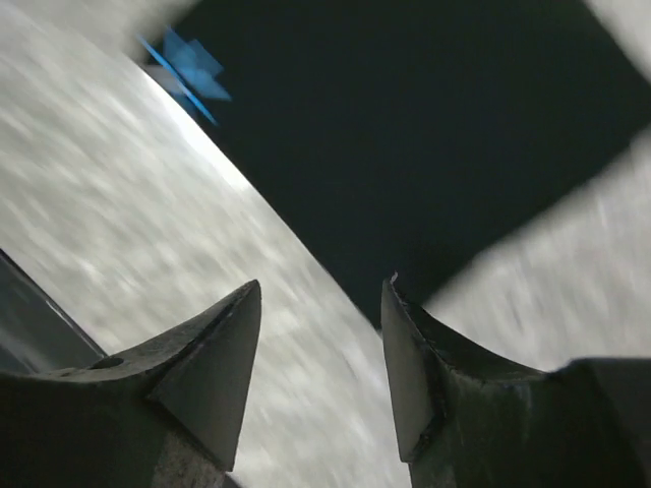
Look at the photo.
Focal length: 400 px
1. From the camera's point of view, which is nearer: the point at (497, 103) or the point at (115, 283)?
the point at (497, 103)
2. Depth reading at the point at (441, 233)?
about 30 cm
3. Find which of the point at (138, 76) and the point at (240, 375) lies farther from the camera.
the point at (138, 76)
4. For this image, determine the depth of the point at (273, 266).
about 32 cm
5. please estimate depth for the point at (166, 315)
about 34 cm
